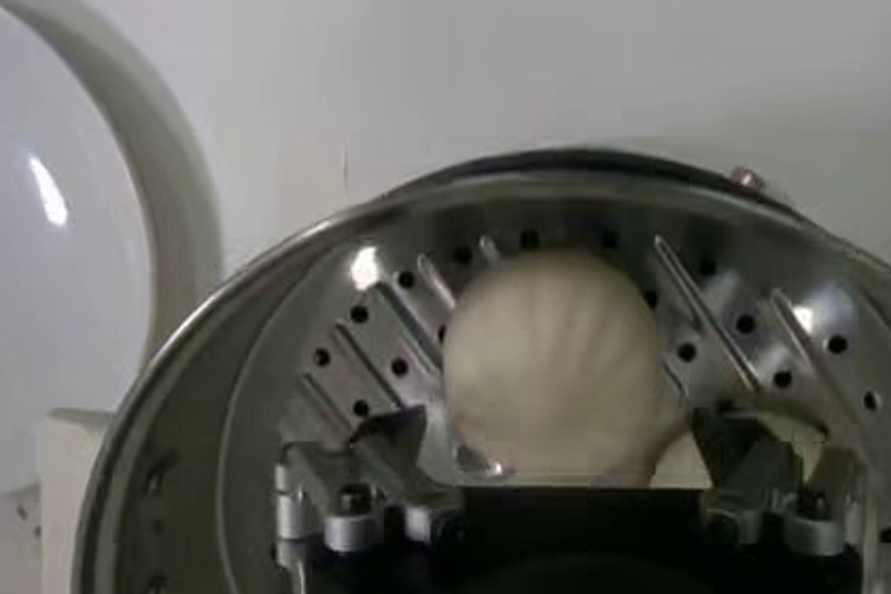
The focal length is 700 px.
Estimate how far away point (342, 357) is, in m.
0.265
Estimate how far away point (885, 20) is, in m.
0.356
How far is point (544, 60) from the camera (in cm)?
37.5
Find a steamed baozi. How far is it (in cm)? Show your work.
Position in the image: (552, 370)
Opposite edges: (449, 389), (659, 348)
Size in pixels = √((659 - 449)² + (389 - 348)²) = 214 px
True size ≈ 7.6 cm
Depth = focal length · true size / size in pixels = 700 · 7.6 / 214 = 24.9 cm
